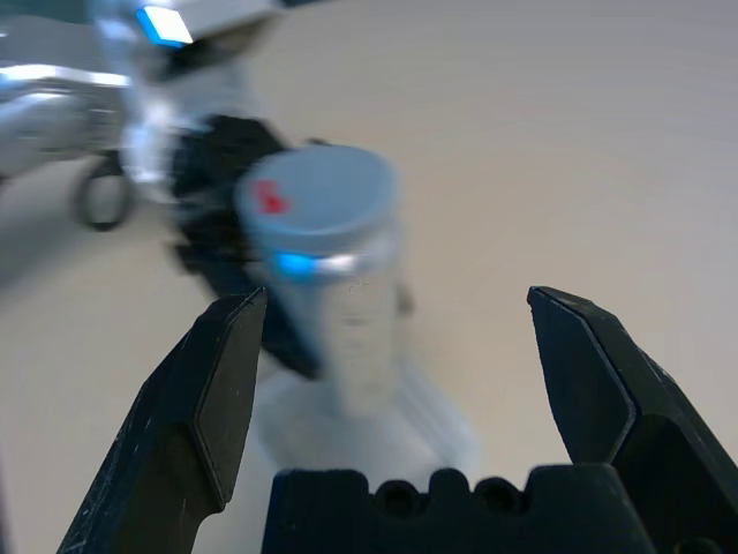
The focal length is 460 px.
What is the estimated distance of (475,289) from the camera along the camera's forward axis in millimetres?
354

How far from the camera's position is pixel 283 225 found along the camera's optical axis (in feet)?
0.48

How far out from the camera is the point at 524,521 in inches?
2.22

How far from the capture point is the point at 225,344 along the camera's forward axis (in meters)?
0.09

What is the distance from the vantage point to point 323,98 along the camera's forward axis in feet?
1.84

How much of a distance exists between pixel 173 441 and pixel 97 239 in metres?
0.39

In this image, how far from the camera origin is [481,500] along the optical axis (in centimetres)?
6.0

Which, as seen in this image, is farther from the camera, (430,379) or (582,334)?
(430,379)

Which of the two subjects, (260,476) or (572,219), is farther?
(572,219)

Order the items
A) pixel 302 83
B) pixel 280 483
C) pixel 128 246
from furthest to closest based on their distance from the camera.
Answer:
pixel 302 83 → pixel 128 246 → pixel 280 483

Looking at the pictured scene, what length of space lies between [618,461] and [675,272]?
349 mm

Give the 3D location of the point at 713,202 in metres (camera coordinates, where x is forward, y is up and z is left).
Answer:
(0.416, 0.069, -0.327)

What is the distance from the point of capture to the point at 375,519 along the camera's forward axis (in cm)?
5.7

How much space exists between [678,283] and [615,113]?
0.862ft

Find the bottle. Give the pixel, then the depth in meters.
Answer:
(329,231), 0.145 meters

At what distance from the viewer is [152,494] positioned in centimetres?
7.0

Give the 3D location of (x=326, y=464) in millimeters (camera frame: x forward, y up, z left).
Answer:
(267, -111, 20)

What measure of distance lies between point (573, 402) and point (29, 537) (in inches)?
11.38
